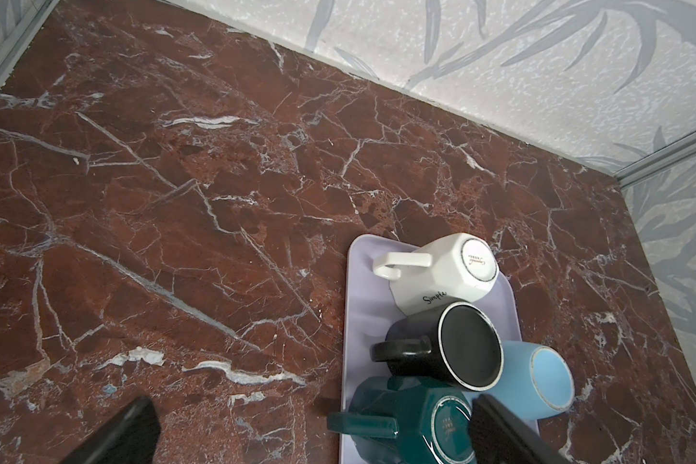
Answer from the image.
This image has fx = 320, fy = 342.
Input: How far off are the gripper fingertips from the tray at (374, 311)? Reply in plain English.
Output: Approximately 32.7 cm.
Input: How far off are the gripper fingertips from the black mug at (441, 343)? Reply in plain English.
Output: Approximately 25.6 cm.
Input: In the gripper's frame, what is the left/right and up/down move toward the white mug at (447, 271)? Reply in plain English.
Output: Go 14.8 cm right and 10.6 cm down.
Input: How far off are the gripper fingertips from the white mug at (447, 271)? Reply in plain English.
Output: Approximately 29.1 cm.
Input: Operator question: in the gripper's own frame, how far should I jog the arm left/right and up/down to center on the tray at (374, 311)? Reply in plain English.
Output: You'd move 8.1 cm right and 18.2 cm down.
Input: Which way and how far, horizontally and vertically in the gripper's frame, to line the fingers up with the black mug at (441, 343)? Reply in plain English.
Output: It's 12.7 cm right and 14.4 cm down.
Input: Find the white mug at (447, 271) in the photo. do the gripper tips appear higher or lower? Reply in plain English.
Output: The gripper tips are lower in the photo.
